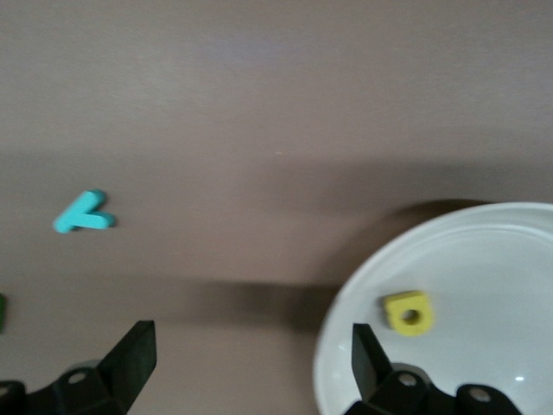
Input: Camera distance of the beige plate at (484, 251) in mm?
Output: 188mm
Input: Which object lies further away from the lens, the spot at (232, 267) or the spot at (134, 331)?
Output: the spot at (232, 267)
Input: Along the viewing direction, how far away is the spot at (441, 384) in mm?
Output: 212mm
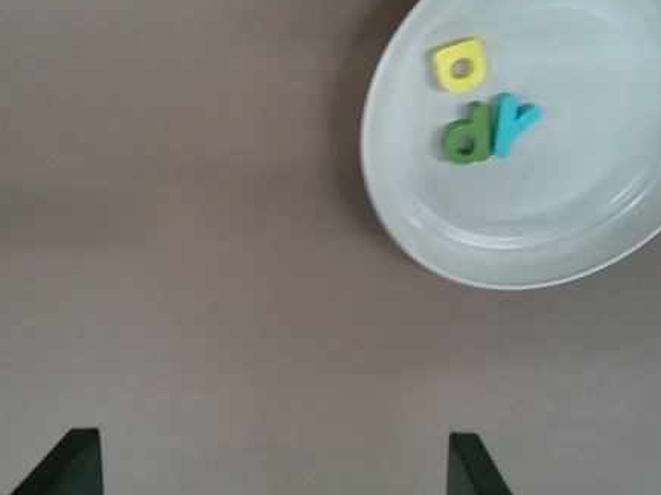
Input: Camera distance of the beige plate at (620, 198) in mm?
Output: 347mm
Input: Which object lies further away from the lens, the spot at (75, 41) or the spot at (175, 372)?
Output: the spot at (175, 372)
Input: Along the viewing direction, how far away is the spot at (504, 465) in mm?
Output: 479mm
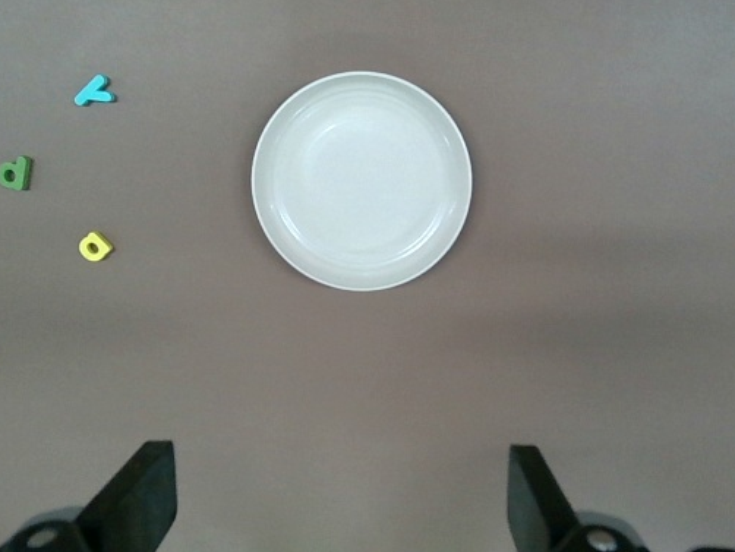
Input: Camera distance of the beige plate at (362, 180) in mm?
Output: 526mm
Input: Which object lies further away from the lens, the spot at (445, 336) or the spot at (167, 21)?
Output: the spot at (445, 336)
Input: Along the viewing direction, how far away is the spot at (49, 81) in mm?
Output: 509mm
